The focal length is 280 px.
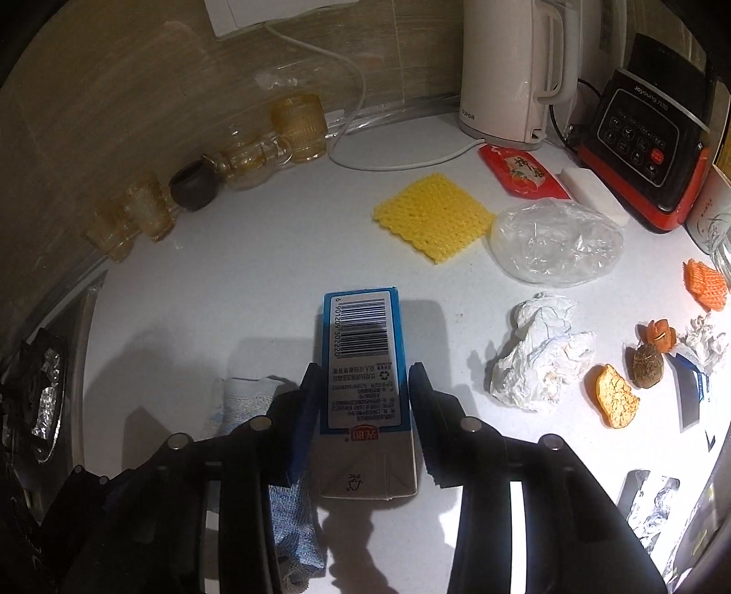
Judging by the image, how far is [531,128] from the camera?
0.291 metres

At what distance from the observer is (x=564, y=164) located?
30.7cm

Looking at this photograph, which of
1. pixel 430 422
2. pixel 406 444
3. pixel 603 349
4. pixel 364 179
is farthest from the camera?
pixel 364 179

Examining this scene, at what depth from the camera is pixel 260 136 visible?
1.048ft

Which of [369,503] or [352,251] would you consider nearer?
[369,503]

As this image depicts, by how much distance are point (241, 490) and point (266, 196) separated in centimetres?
34.4

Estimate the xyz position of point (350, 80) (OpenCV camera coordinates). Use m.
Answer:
(-0.022, -0.341, 0.336)

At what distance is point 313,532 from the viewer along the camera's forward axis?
0.407 ft

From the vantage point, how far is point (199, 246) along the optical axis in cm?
29.8

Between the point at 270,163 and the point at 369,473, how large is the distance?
14.99 inches

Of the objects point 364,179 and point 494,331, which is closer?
point 494,331

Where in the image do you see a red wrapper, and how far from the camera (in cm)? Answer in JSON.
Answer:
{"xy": [521, 172], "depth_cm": 28.4}

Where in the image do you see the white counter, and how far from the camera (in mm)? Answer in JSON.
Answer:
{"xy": [256, 274], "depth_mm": 255}

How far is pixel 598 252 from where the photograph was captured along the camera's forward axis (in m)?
0.186

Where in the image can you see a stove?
(41, 393)

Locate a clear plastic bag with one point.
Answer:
(558, 242)

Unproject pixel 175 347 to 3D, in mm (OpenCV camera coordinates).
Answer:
(-182, 44, 223)

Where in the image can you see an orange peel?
[615,402]

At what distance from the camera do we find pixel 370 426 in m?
0.108

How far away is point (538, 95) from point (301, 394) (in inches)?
16.64

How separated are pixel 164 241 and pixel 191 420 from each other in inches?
10.66

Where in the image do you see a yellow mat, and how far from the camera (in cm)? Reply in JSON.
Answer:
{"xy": [432, 215], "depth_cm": 25.2}

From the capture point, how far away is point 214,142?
0.328 metres
